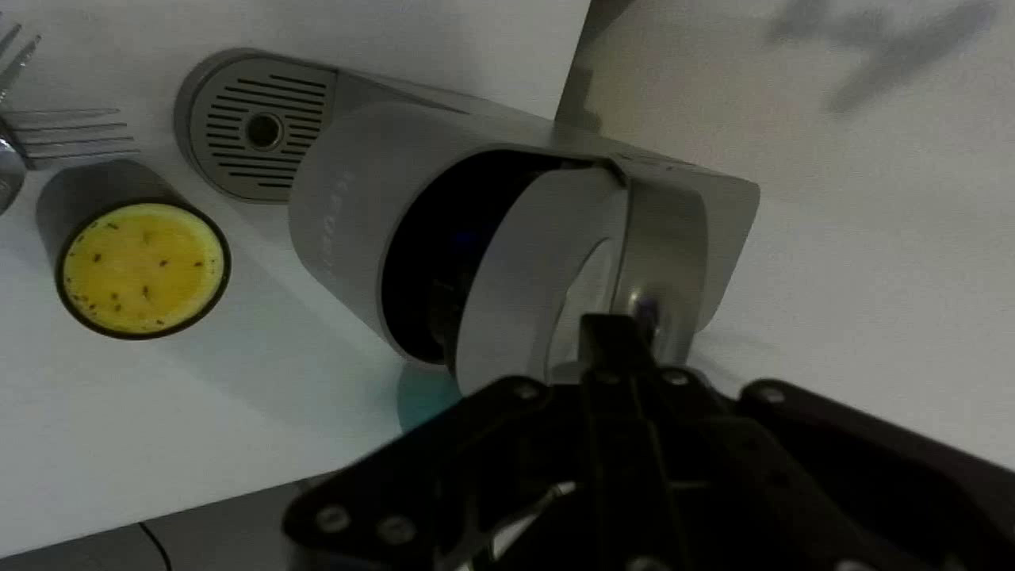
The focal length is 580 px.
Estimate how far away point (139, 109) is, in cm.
38.6
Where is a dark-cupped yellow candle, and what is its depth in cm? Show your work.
Location: (146, 260)
Edge pixels: (119, 208), (167, 329)
Apparent size = sqrt((167 - 119)^2 + (329 - 208)^2) = 130 px
Actual size: about 8.2 cm
Distance = focal length * actual size / apparent size = 580 * 8.2 / 130 = 36.6 cm
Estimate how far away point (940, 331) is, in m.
0.638
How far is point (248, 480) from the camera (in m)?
0.589
